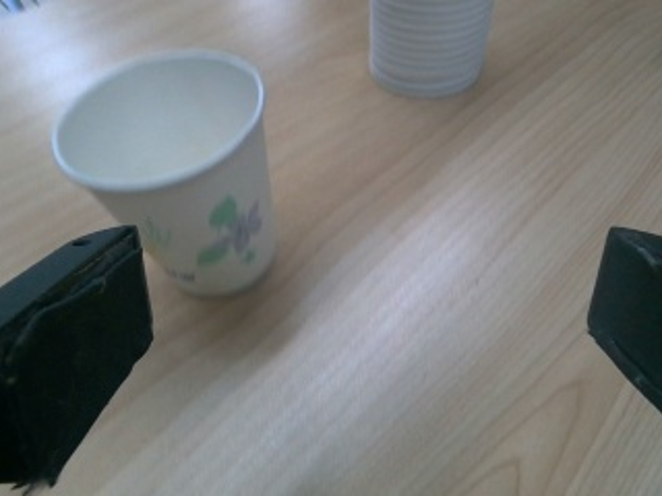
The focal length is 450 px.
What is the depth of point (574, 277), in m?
0.20
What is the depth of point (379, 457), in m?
0.16
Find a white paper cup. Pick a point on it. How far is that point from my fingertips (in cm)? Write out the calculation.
Where the fingertips would meet: pixel (379, 277), depth ≈ 11.4 cm
White paper cup: pixel (156, 137), depth ≈ 18.7 cm
Ahead = object depth − fingertip depth = 18.7 − 11.4 = 7.3 cm
Right of the fingertips ≈ -8.7 cm
Down from the fingertips ≈ -5.4 cm
Straight-line distance = √(ahead² + right² + down²) = √(7.3² + (-8.7)² + (-5.4)²) = 12.6 cm
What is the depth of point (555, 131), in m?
0.25
